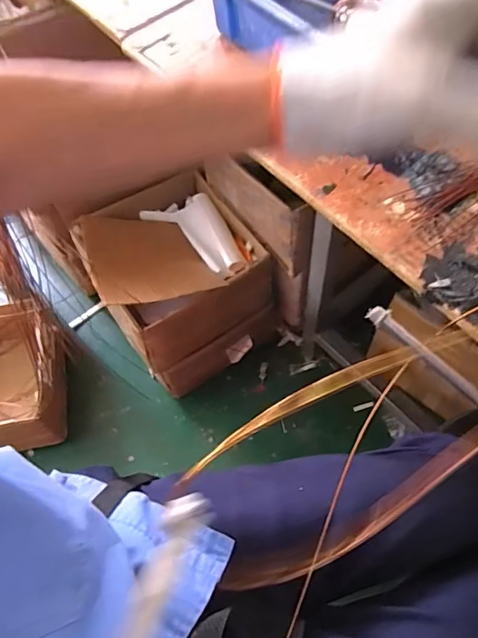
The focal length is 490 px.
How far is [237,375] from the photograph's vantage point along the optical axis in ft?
4.143

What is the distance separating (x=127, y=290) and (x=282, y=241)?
0.306 metres

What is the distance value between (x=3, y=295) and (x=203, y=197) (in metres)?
0.712

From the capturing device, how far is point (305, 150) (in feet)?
0.962

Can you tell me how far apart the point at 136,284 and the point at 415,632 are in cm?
75.4

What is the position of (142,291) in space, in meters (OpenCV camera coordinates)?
(-0.181, -0.048, 0.948)

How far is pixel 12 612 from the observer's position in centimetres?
28.8

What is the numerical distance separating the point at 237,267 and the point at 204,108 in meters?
0.747

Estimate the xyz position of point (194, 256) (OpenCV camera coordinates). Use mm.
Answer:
(-93, -130, 1076)

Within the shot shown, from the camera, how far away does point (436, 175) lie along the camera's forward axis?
1.680 ft

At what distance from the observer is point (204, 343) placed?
108.9 centimetres

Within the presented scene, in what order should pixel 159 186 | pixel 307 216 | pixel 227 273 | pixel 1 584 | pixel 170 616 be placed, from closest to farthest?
1. pixel 1 584
2. pixel 170 616
3. pixel 307 216
4. pixel 227 273
5. pixel 159 186

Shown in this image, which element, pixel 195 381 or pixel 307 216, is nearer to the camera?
pixel 307 216

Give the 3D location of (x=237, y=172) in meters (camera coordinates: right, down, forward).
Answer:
(-0.001, -0.261, 0.917)

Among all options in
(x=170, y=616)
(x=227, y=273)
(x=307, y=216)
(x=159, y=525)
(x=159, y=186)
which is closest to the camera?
(x=170, y=616)

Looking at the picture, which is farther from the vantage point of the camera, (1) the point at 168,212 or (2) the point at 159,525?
(1) the point at 168,212

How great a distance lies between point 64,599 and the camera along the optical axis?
0.321 m

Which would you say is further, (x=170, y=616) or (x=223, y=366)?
(x=223, y=366)

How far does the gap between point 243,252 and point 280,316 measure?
28.5 cm

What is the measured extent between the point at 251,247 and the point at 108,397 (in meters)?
0.497

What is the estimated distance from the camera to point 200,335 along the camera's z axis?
3.475ft

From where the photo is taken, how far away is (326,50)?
28.5 cm

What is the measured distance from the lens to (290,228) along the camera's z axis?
884 millimetres
